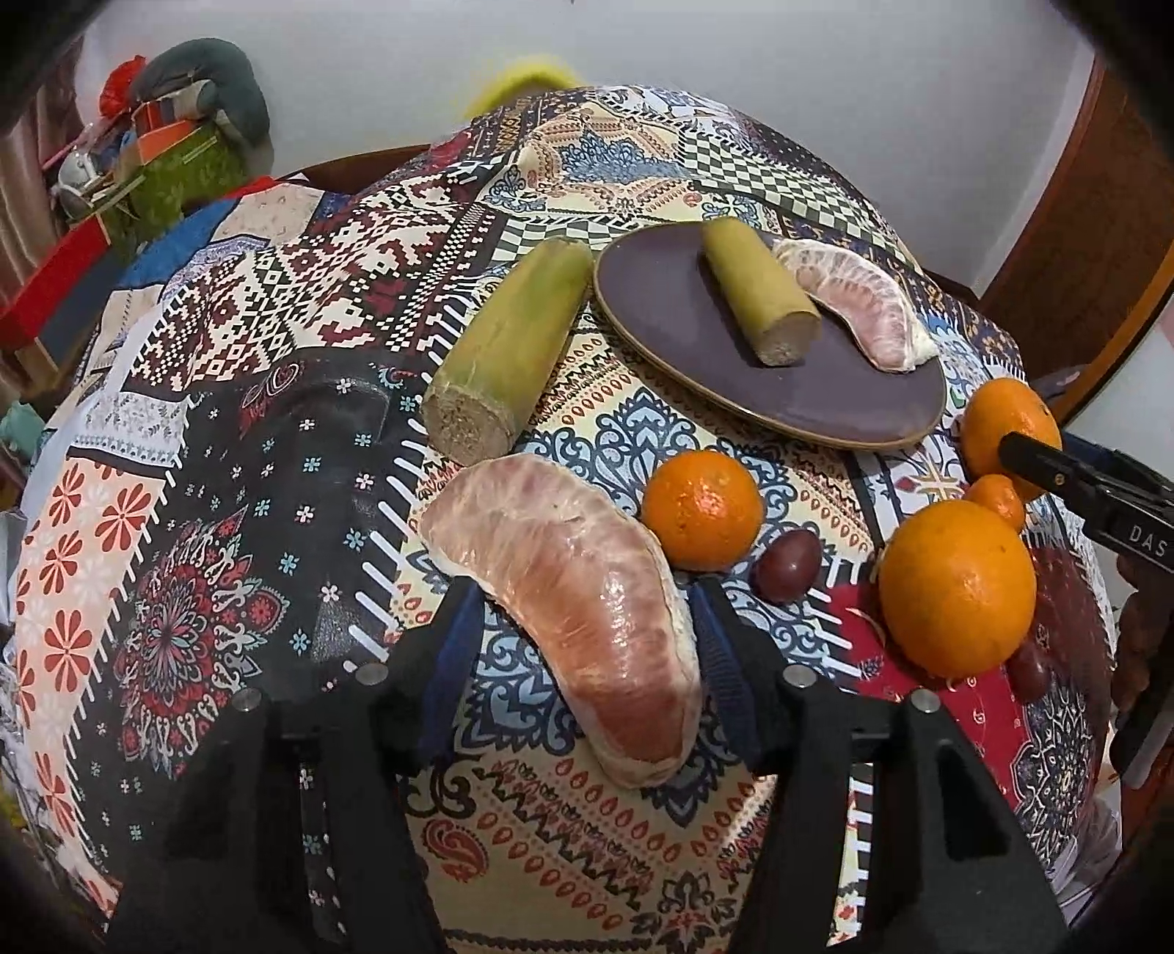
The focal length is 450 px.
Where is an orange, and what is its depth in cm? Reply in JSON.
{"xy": [703, 505], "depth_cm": 12.0}
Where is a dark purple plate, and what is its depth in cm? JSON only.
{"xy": [658, 293], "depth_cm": 20.5}
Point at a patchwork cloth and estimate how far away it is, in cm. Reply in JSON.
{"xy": [226, 534], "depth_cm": 11.0}
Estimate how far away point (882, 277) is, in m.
0.205
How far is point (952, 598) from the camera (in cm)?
9.4
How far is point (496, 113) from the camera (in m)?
0.485
